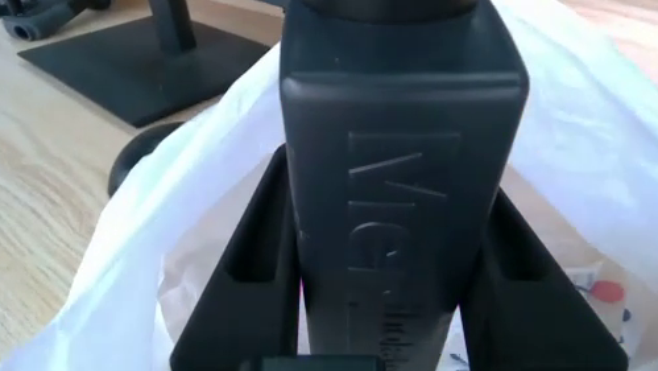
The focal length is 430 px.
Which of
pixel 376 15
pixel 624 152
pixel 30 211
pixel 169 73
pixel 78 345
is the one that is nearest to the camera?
pixel 376 15

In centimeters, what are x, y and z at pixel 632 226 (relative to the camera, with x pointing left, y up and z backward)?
(-12.4, -1.7, -17.2)

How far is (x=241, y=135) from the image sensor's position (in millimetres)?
164

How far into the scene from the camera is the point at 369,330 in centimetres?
9.9

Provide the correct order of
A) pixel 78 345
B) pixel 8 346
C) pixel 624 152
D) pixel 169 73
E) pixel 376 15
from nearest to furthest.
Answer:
pixel 376 15 → pixel 78 345 → pixel 624 152 → pixel 8 346 → pixel 169 73

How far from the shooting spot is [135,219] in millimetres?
140

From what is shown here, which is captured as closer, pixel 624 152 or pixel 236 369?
pixel 236 369

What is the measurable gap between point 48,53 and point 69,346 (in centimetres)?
44.1

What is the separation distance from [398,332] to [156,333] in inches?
4.51

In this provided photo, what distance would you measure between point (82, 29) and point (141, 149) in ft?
1.140

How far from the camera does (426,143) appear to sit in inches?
2.36

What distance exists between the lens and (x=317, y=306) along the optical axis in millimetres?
93

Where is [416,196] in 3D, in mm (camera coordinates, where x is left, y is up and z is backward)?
(-14, -2, -68)

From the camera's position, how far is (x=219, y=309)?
2.93 inches

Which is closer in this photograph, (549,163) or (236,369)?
(236,369)

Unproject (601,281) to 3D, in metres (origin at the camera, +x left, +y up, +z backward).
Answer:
(-0.136, -0.048, -0.212)

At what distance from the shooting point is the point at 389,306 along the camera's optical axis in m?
0.091

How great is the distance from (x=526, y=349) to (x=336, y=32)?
0.056 metres

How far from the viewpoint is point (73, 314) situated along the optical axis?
0.434 ft

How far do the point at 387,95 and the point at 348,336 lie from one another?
2.55 inches

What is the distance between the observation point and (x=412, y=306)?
0.091 m

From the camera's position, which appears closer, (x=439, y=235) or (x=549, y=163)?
(x=439, y=235)
